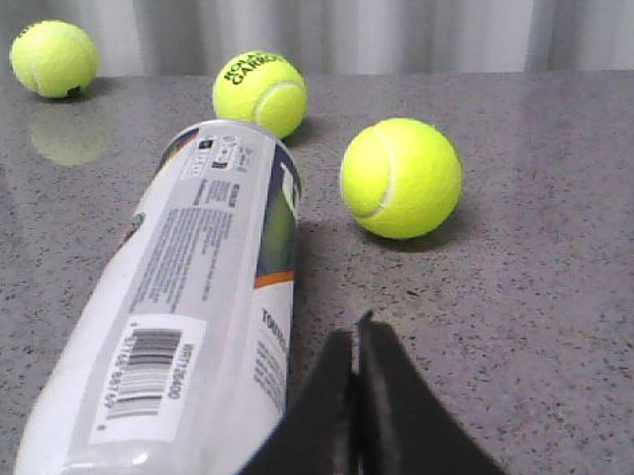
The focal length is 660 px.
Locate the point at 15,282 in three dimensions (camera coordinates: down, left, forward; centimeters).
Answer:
(2.2, 15.3, 35.0)

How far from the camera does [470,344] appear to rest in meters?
0.299

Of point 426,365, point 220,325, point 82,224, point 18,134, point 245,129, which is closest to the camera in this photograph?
point 220,325

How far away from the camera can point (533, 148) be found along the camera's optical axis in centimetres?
48.1

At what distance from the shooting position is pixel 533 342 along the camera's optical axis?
0.980 feet

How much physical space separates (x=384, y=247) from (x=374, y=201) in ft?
0.115

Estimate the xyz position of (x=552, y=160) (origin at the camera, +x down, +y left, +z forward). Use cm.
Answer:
(-5.5, -16.8, 46.2)

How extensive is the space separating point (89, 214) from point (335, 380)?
0.346m

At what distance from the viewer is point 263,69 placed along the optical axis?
467 mm

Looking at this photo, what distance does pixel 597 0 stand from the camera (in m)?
0.625

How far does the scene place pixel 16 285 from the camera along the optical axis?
13.68 inches

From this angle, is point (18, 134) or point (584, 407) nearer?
point (584, 407)

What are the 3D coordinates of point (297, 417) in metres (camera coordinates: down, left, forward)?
(0.023, 0.002, 0.085)

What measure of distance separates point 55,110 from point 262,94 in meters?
0.208

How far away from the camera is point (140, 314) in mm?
206

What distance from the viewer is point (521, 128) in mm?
515

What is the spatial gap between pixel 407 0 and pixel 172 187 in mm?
426

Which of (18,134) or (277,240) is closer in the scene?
(277,240)

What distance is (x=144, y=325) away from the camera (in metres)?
0.202

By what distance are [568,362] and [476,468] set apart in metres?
0.235

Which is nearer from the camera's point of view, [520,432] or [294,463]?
[294,463]

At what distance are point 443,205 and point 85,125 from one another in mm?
322

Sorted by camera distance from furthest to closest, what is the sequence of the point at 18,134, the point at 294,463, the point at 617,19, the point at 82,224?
the point at 617,19 → the point at 18,134 → the point at 82,224 → the point at 294,463
